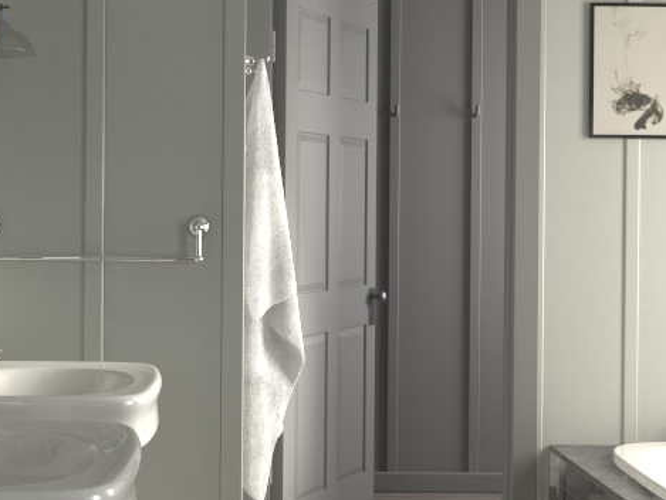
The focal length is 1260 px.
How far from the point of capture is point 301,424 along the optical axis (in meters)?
4.49

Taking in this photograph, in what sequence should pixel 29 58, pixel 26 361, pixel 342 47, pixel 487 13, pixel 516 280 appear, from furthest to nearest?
1. pixel 487 13
2. pixel 342 47
3. pixel 516 280
4. pixel 29 58
5. pixel 26 361

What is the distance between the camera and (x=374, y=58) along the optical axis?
16.4 ft

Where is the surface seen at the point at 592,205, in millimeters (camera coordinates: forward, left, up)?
(4389, -884, 155)

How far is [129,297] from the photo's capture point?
3.23 metres

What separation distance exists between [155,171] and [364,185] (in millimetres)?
1824

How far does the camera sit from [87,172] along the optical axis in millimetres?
3200

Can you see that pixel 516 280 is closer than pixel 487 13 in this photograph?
Yes

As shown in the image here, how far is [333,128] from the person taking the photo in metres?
4.67

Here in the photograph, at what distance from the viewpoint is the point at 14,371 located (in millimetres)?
2883

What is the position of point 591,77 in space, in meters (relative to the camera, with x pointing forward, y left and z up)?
(4.35, -0.88, 0.59)

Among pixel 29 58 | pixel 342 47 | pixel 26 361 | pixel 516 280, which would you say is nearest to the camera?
pixel 26 361

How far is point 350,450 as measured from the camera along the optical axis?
4.88 metres

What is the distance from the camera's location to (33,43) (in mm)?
3186

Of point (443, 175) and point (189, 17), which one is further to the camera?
point (443, 175)

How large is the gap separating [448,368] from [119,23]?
2926 millimetres

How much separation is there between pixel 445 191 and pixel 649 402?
5.15ft

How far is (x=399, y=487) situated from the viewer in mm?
5665

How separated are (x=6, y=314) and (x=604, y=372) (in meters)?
2.16

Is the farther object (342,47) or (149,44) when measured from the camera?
(342,47)

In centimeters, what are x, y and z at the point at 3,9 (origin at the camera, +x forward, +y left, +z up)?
(318, 85, 62)

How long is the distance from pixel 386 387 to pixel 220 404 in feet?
8.06

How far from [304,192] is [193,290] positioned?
1.28 metres
